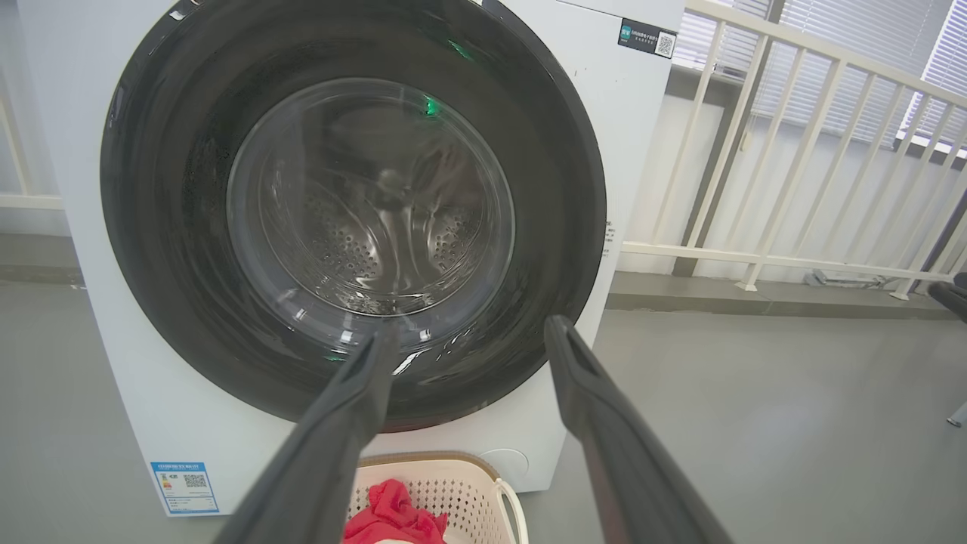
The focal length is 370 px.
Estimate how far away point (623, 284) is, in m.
1.560
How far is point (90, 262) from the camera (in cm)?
35.3
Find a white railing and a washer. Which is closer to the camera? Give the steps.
White railing: at (885, 263), depth: about 188.4 cm
Washer: at (357, 165), depth: about 39.6 cm
Depths: 39.6 < 188.4
Closer to the camera: washer
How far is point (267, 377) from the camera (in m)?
0.407
